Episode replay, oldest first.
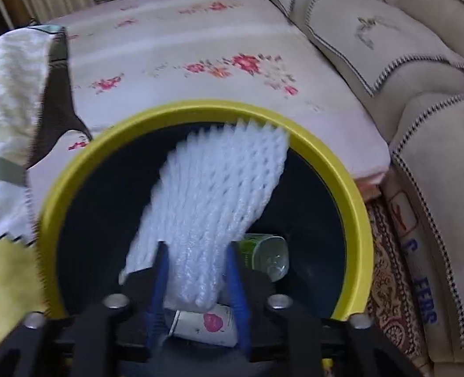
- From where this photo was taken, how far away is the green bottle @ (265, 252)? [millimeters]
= 274
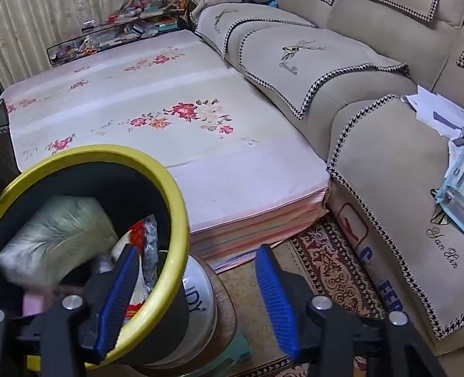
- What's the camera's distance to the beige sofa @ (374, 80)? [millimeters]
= 782
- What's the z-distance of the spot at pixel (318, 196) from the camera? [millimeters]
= 869
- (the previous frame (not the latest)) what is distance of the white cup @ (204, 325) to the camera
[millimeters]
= 289
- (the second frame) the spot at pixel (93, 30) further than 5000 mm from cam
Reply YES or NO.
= NO
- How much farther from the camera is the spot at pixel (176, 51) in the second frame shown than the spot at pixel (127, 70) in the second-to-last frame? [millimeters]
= 646
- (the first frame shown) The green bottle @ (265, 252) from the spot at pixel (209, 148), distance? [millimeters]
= 132
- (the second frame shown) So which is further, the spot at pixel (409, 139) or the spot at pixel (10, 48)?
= spot at pixel (10, 48)
